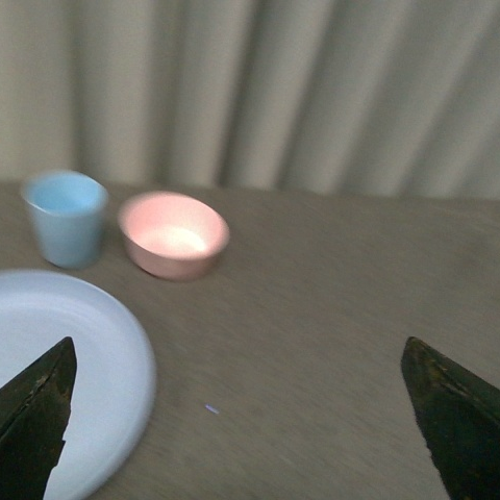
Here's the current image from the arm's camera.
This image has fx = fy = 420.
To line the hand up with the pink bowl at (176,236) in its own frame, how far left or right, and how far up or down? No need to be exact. To line the gripper up with the pink bowl at (176,236) in its own frame, it should move 1 inch to the left and 7 inches down.
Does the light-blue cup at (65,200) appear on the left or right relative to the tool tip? left
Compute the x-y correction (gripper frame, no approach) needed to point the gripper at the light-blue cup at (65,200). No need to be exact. You'd move 6 inches to the left and 4 inches down.
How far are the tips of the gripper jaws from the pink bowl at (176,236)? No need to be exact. It's 17 inches.
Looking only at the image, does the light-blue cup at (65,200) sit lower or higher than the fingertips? In the image, the light-blue cup at (65,200) appears higher than the fingertips.
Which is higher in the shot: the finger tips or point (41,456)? In the shot, the finger tips appear higher than point (41,456).
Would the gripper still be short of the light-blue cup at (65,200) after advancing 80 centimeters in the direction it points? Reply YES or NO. NO
